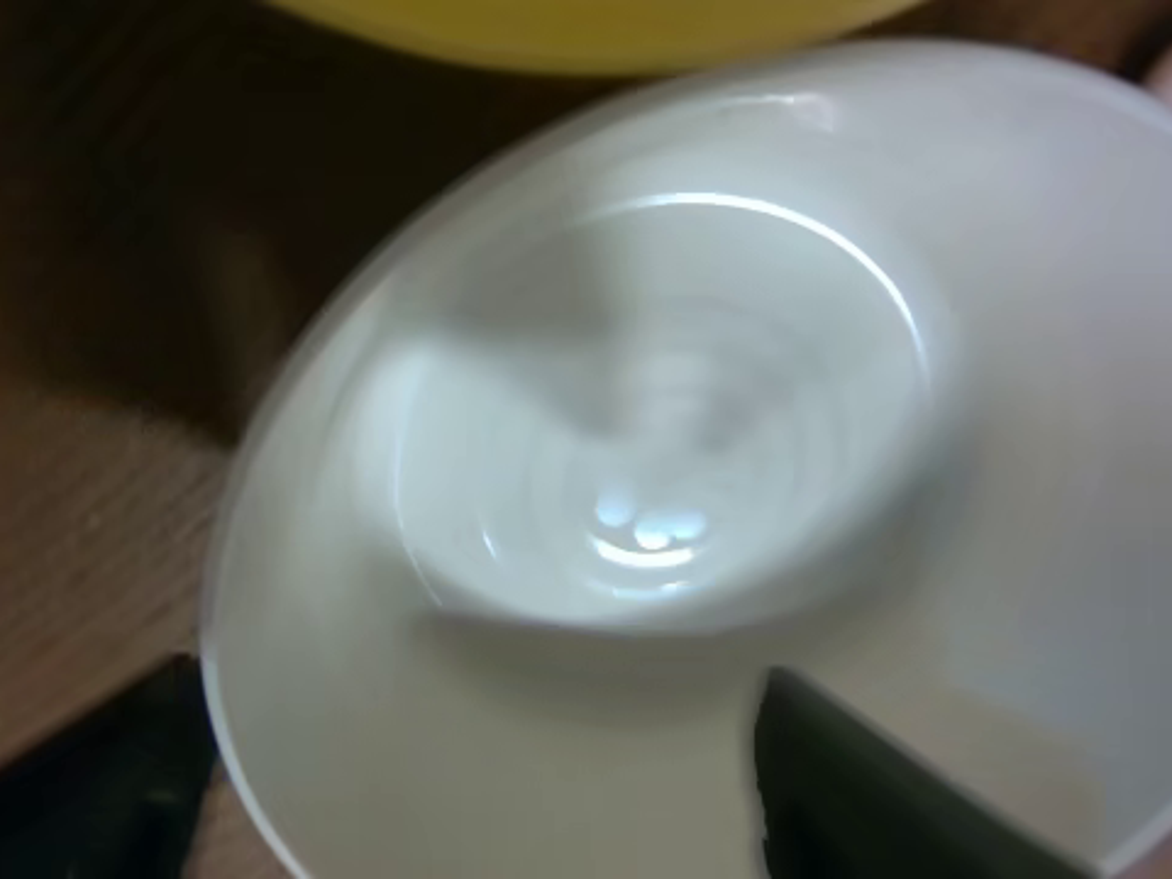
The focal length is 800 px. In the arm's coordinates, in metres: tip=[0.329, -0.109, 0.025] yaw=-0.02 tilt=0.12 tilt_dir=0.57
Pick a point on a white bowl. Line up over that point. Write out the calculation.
White bowl: at (450, 748)
Going straight down, the gripper lands at: (454, 590)
Error right in the image ≈ -0.002 m
Error up in the image ≈ -0.022 m
Image right, in the arm's axes = (cos(yaw), sin(yaw)) = (cos(-0.02), sin(-0.02)) = (1.000, -0.020)
Image up, in the arm's axes = (-sin(yaw), cos(yaw)) = (0.020, 1.000)
Move = error right × image right + error up × image up = -0.002 × (1.000, -0.020) + (-0.022) × (0.020, 1.000) = (-0.002, -0.022) m
Target = tip + move = (0.329, -0.109) + (-0.002, -0.022) = (0.327, -0.131) m
Distance to move = √((-0.002)² + (-0.022)²) = 0.022 m
Lined up before moving (within 0.02 m)? 0.022 ≥ 0.02, so no
